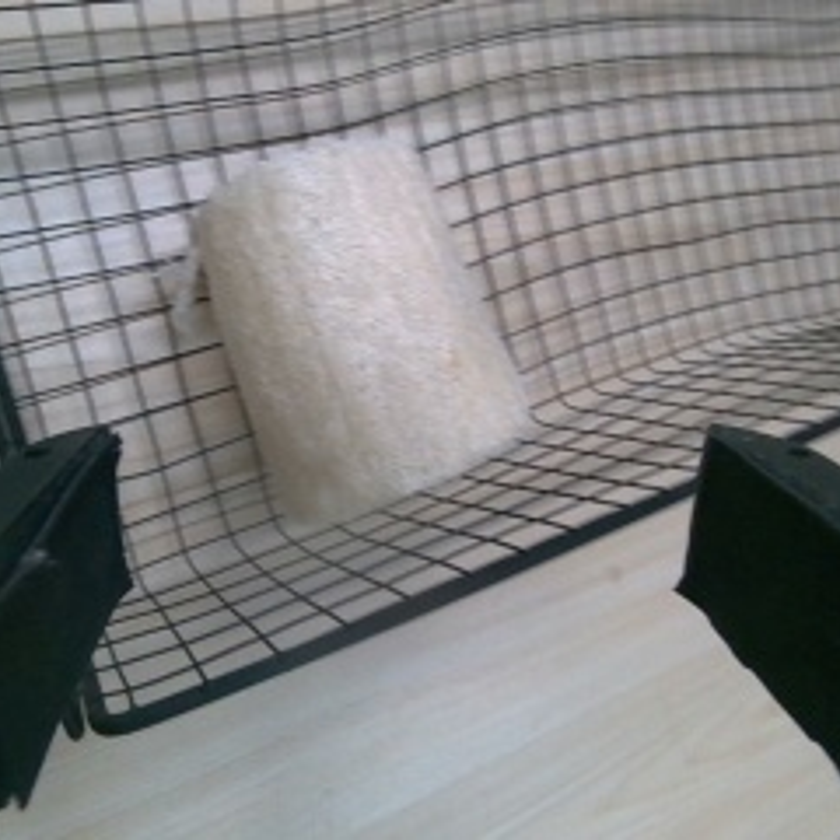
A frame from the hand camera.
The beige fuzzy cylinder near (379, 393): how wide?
5.4 cm.
